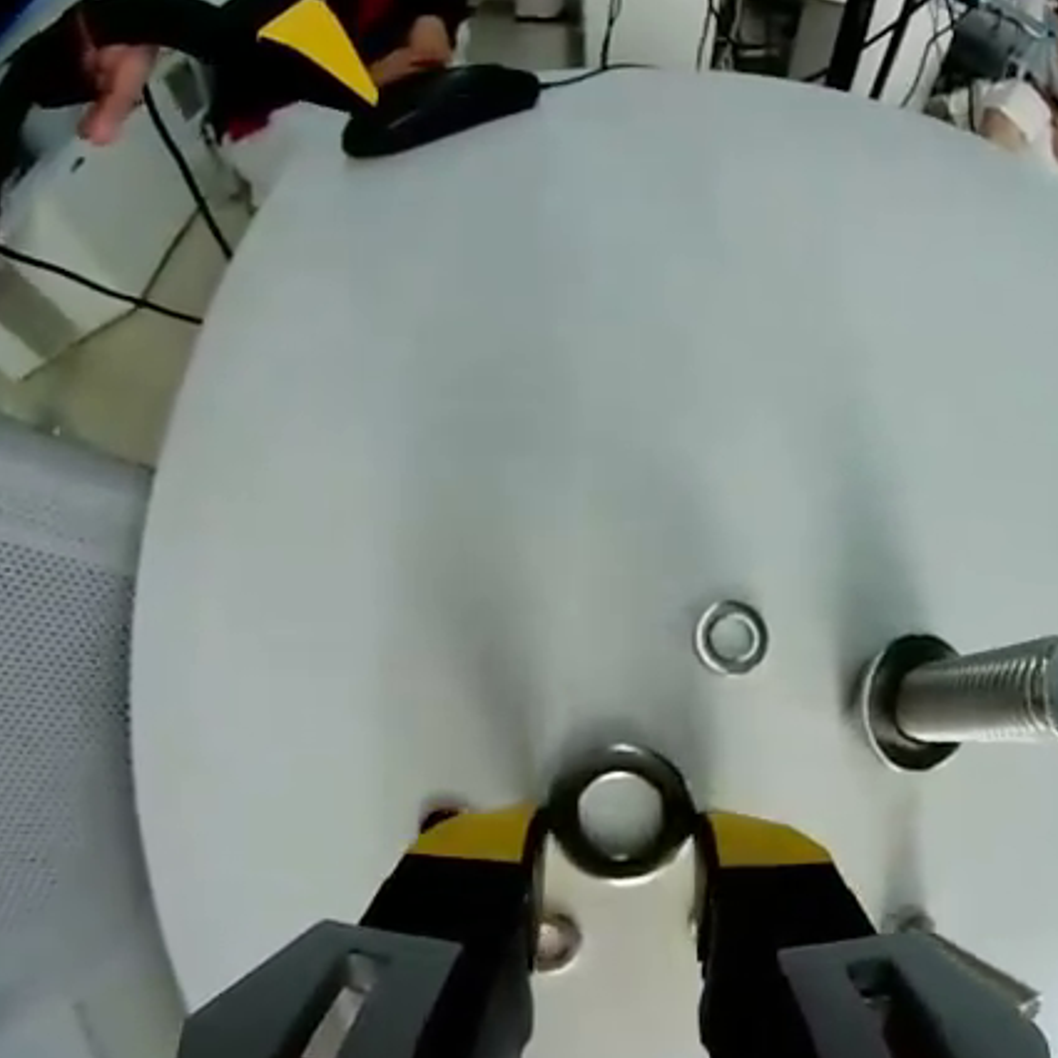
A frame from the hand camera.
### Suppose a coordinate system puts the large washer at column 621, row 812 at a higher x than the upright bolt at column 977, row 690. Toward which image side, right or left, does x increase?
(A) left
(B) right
(A) left

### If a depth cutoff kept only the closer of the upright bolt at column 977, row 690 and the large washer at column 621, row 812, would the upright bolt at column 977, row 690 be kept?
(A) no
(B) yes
(B) yes

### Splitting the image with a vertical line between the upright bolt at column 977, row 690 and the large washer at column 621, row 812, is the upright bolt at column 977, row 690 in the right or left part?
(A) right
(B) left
(A) right

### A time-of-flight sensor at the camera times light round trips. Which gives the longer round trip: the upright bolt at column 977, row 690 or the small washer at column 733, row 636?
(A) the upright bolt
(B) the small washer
(B) the small washer

